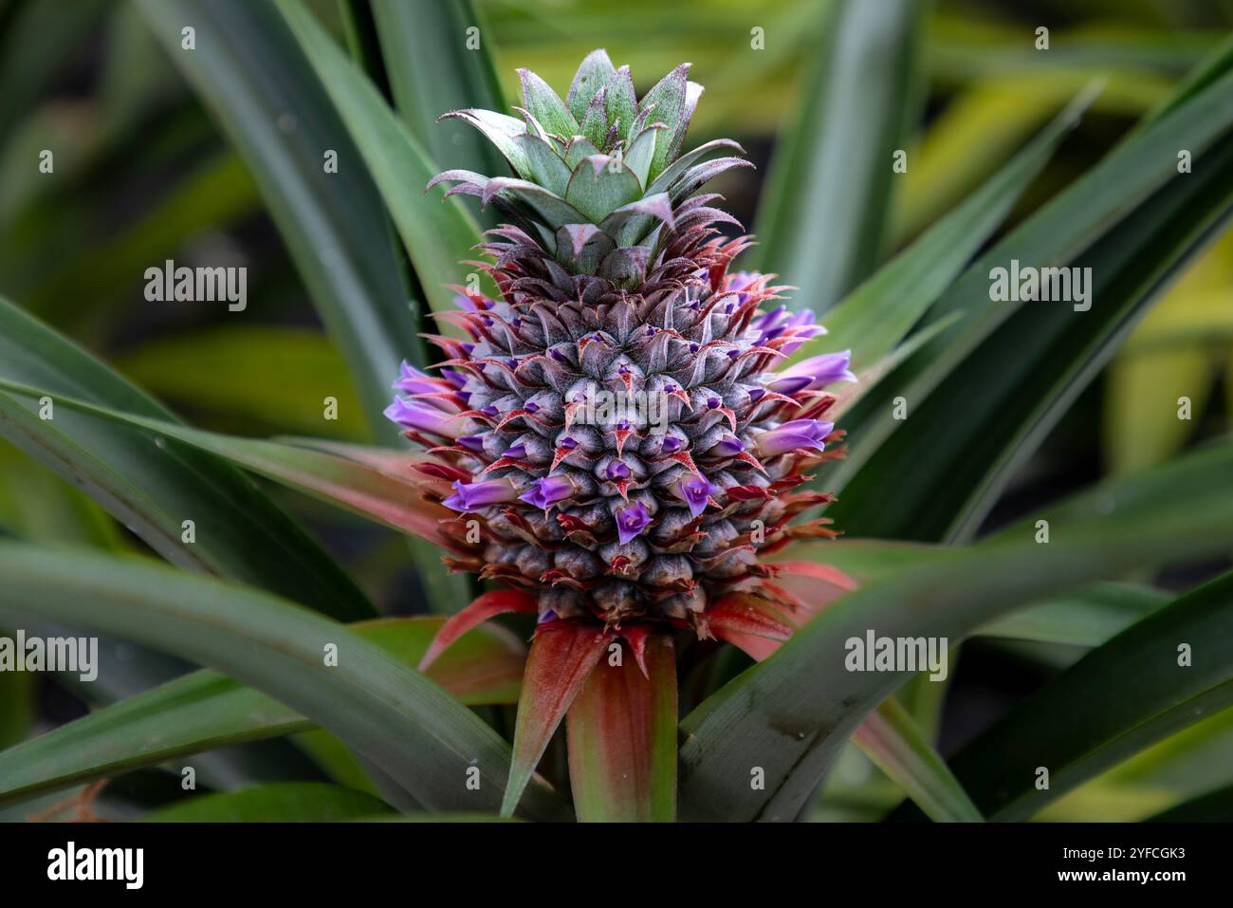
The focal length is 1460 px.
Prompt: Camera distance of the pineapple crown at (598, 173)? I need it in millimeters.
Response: 273 millimetres.

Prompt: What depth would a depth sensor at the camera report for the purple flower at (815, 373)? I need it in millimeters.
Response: 301 millimetres.

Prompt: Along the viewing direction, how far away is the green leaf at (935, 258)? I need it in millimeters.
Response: 334 millimetres.

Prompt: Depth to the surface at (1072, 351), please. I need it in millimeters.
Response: 323 millimetres.

